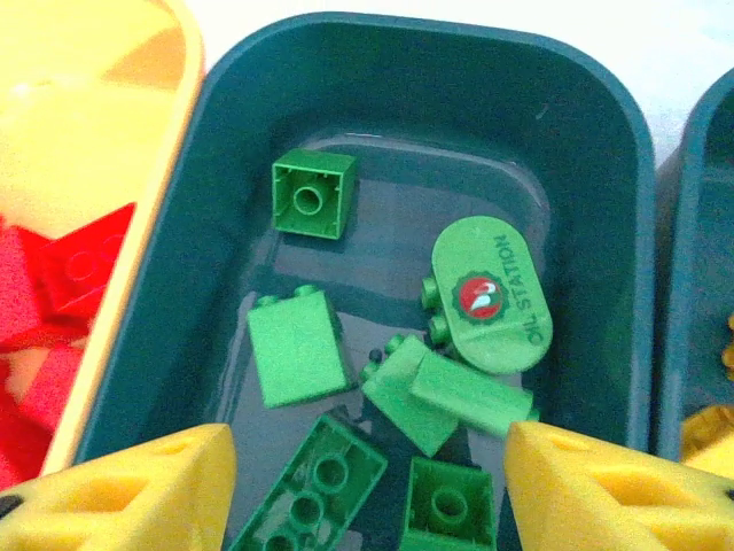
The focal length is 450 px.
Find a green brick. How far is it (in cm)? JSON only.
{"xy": [450, 510], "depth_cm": 16.7}
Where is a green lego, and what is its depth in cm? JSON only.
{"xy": [312, 180], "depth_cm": 20.0}
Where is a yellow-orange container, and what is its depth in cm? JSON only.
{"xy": [100, 77], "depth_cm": 23.8}
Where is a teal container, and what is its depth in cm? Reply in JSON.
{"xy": [462, 121], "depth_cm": 20.7}
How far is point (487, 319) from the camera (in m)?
0.170
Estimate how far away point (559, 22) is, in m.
0.250
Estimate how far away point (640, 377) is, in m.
0.131
